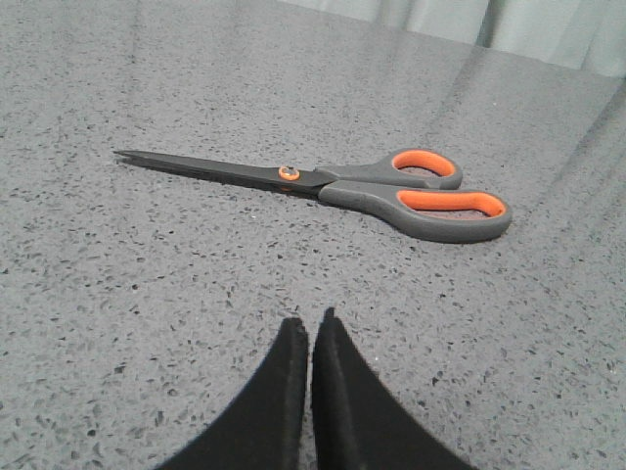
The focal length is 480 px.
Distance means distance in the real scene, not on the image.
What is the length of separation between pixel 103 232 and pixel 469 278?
0.161 metres

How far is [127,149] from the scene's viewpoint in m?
0.246

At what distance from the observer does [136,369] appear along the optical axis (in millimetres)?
150

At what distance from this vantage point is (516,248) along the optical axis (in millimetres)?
255

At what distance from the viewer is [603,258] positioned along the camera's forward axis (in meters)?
0.266

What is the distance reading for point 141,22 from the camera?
40.2 centimetres

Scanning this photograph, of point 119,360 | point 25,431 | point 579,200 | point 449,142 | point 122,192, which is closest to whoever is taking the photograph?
point 25,431

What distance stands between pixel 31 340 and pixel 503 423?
15.4 centimetres

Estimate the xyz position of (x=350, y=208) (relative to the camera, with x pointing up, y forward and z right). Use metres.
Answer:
(0.004, 0.249, 0.019)

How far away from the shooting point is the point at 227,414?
0.241 feet

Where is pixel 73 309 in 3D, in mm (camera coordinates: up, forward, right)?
(-31, 162, -80)

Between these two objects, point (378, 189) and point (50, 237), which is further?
point (378, 189)

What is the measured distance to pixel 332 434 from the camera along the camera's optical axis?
7.6 cm

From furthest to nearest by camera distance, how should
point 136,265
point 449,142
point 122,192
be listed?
point 449,142
point 122,192
point 136,265

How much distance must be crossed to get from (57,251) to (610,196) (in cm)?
33.8

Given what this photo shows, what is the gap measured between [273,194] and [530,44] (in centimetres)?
52.0

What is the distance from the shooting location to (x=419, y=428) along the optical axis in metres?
0.072

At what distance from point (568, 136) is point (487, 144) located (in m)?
0.104

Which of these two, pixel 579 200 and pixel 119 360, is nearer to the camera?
pixel 119 360

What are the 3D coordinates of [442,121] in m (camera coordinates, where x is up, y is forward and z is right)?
(0.073, 0.377, 0.101)

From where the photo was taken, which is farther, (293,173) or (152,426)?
(293,173)

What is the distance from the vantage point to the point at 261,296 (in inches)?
7.31

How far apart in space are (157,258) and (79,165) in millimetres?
72
